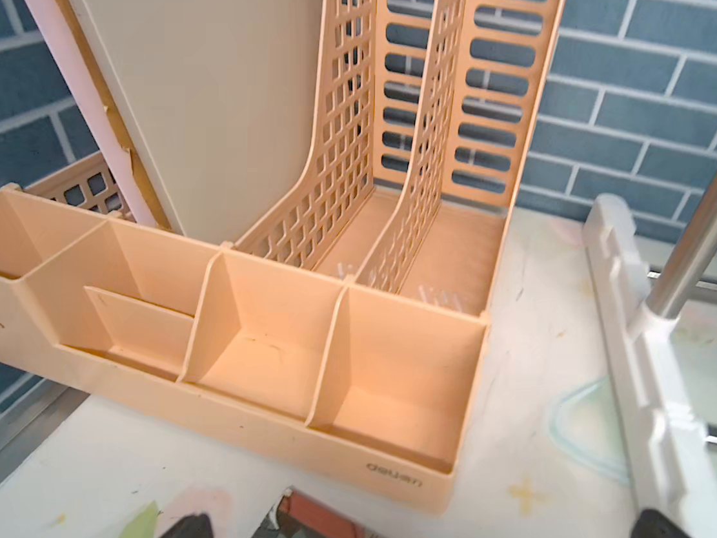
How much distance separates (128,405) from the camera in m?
0.298

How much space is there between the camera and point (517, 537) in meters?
0.235

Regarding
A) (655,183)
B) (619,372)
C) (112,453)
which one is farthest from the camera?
(655,183)

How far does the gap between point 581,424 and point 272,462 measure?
0.689ft

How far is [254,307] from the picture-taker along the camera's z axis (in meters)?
0.292

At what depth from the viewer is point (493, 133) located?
0.462 metres

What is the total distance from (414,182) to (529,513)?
23.1 cm

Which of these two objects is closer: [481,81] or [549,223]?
[481,81]

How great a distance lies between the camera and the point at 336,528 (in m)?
0.238

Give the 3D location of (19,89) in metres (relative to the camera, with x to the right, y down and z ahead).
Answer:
(-0.217, -0.110, 0.320)

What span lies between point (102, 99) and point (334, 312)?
0.159 m

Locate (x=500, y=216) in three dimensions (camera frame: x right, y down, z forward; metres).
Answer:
(0.166, -0.055, 0.484)

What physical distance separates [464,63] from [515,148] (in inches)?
3.76

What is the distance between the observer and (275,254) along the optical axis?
0.326 meters

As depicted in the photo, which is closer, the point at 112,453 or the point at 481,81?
the point at 112,453

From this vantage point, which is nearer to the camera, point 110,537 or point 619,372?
point 110,537

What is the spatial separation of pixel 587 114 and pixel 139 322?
43.5 centimetres

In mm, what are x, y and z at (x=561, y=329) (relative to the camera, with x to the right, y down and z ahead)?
(179, 50, 358)

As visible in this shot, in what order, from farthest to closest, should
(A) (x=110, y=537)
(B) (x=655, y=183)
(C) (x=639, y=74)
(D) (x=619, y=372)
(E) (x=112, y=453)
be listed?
(B) (x=655, y=183), (C) (x=639, y=74), (D) (x=619, y=372), (E) (x=112, y=453), (A) (x=110, y=537)

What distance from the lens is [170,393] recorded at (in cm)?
26.6

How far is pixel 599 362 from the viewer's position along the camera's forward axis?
329 mm

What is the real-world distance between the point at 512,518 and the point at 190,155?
0.935ft

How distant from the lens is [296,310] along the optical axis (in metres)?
0.278
